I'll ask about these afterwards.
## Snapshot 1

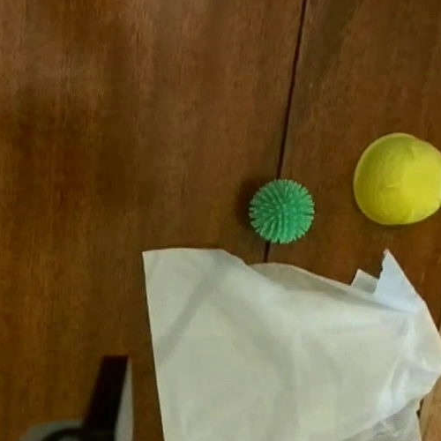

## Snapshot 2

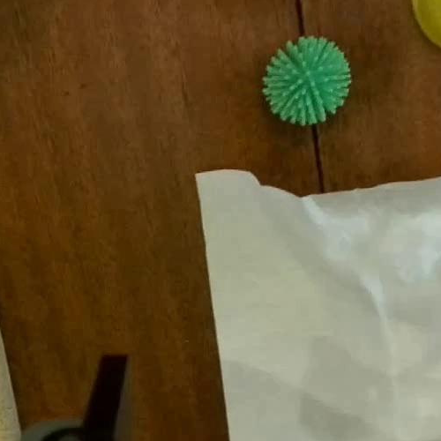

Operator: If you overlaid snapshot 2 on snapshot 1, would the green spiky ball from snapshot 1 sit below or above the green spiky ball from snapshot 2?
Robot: Below.
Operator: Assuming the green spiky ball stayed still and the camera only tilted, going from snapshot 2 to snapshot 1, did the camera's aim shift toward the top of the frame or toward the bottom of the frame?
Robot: Toward the top of the frame.
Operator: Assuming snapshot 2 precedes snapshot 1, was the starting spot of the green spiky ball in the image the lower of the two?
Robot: No.
